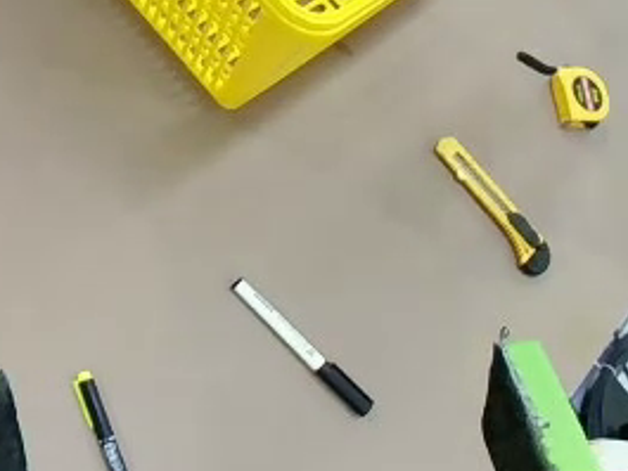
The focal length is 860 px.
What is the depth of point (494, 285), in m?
0.676
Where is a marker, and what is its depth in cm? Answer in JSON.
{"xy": [299, 344], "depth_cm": 60.5}
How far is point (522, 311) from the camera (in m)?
0.673
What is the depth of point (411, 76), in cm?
75.4
